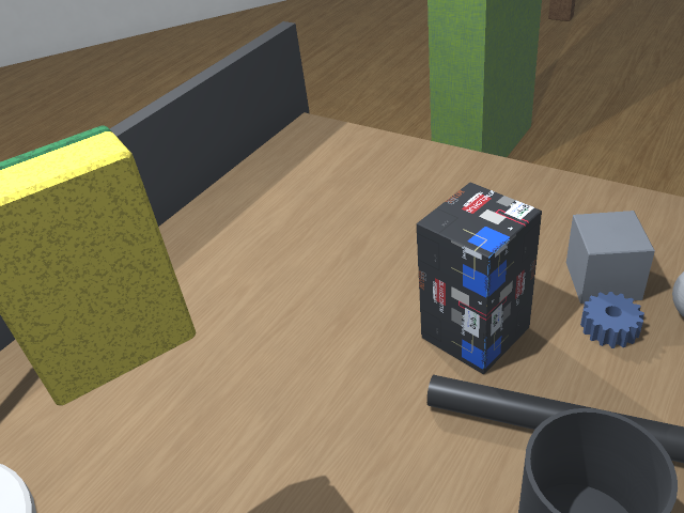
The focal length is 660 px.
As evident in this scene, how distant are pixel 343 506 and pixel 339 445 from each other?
1.98 inches

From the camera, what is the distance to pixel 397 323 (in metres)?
0.59

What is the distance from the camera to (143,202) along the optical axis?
278 mm

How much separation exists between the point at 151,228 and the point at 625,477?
13.20 inches

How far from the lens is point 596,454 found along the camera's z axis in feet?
1.40

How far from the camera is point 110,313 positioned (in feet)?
0.97

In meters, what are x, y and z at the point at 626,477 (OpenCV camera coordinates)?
(0.183, 0.142, 0.420)

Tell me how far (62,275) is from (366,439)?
0.30m

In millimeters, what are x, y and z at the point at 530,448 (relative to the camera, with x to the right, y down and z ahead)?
(112, 113, 387)

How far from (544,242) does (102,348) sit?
476 millimetres

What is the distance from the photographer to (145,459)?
51.5 centimetres

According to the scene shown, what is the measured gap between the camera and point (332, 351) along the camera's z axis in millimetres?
578

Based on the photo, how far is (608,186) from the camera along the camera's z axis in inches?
28.18

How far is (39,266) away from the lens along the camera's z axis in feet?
0.87

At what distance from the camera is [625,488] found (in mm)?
426

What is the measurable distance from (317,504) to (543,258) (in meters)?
0.33

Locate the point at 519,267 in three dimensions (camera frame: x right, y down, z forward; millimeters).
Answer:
(137, 9, 504)
